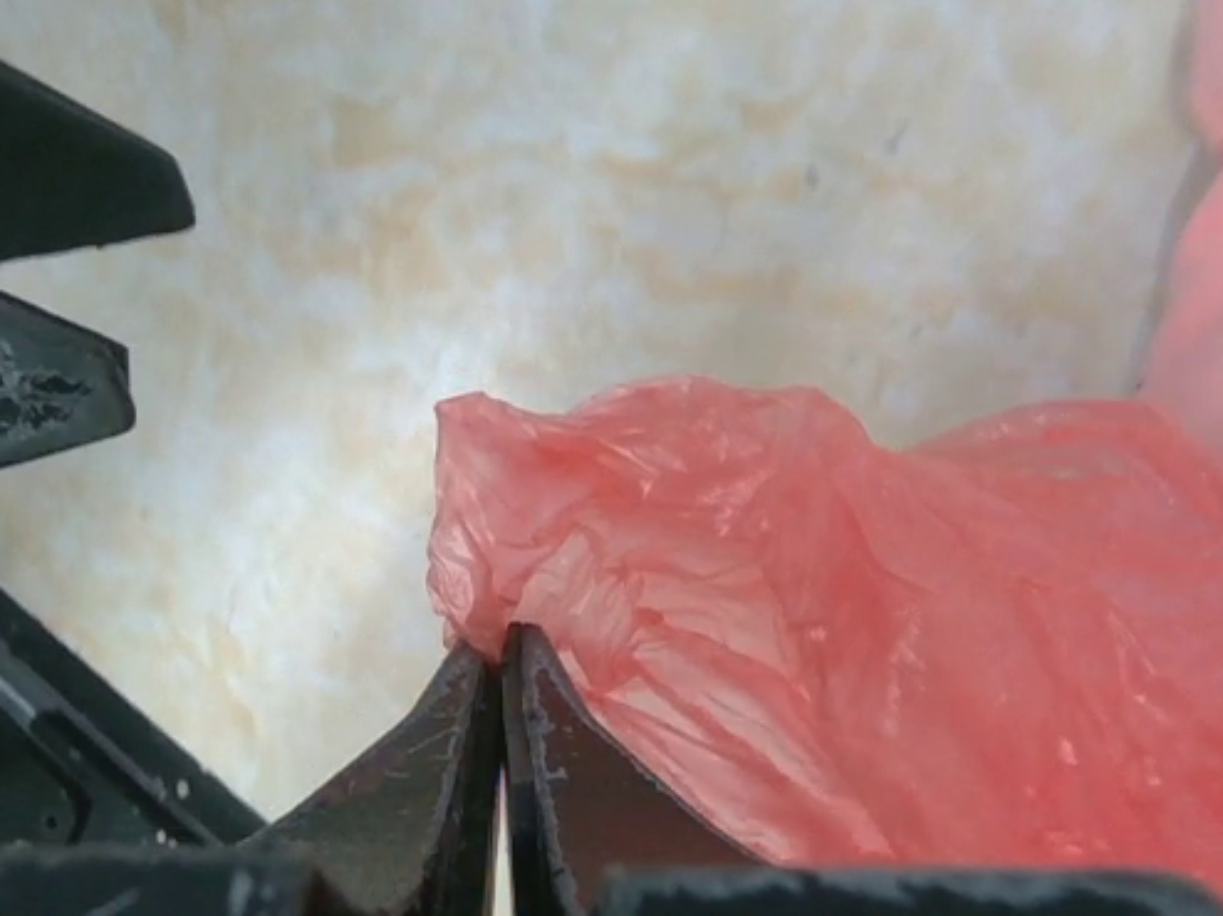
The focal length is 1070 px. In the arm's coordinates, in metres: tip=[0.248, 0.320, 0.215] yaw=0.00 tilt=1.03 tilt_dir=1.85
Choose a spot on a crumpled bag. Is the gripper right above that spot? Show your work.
Crumpled bag: at (1018, 667)
Going straight down, the gripper lands at: (778, 629)
Offset right in the image ~ 0.067 m
Offset up in the image ~ -0.007 m
Image right, in the arm's axes = (cos(yaw), sin(yaw)) = (cos(0.00), sin(0.00)) = (1.000, 0.000)
Image up, in the arm's axes = (-sin(yaw), cos(yaw)) = (0.000, 1.000)
Move = offset right * image right + offset up * image up = 0.067 * (1.000, 0.000) + (-0.007) * (0.000, 1.000) = (0.067, -0.007) m
Goal = tip + move = (0.248, 0.320) + (0.067, -0.007) = (0.315, 0.313) m
Length of the move = sqrt(0.067**2 + (-0.007)**2) = 0.067 m
Lined up (within 0.02 m)? 0.067 >= 0.02, so no
